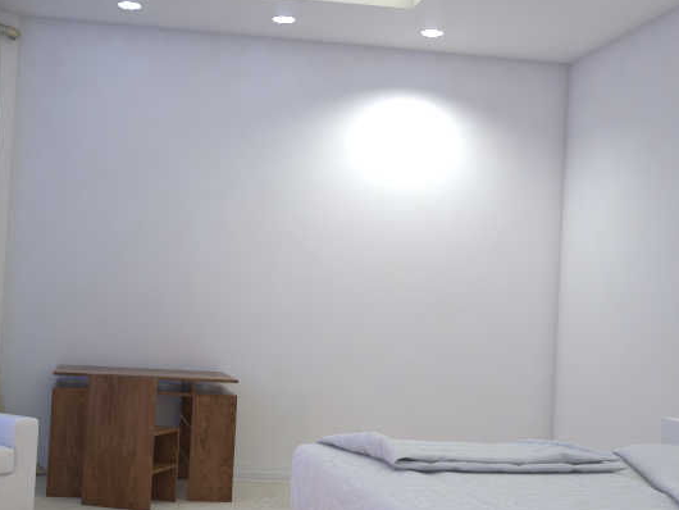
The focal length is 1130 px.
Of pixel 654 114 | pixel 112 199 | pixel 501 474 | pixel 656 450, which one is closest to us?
pixel 501 474

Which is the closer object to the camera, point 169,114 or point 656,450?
point 656,450

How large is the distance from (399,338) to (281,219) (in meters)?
0.96

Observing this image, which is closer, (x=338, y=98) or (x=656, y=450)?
(x=656, y=450)

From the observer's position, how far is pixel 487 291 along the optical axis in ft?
21.8

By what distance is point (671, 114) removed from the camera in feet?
18.2

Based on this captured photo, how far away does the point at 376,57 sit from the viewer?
658 cm

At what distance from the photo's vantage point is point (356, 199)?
6515 millimetres

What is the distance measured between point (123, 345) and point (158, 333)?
201 mm

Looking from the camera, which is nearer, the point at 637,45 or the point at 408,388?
the point at 637,45

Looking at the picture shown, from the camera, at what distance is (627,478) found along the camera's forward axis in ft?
9.99

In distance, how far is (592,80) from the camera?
6480 mm

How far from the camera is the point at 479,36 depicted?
6254 mm

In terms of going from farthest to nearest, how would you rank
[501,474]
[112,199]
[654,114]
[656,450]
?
[112,199]
[654,114]
[656,450]
[501,474]

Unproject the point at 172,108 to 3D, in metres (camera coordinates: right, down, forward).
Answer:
(-0.94, -0.82, 6.32)

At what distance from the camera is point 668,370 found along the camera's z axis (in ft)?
17.8

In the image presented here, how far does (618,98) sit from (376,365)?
196 centimetres

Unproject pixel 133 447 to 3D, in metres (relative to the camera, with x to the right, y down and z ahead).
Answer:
(-0.94, 0.89, 5.14)

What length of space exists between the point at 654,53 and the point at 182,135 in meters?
2.52

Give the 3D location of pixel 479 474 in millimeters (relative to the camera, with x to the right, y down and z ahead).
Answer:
(373, 587, 3051)

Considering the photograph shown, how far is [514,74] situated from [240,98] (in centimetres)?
162

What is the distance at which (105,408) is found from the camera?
204 inches

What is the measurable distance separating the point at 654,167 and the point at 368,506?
352cm
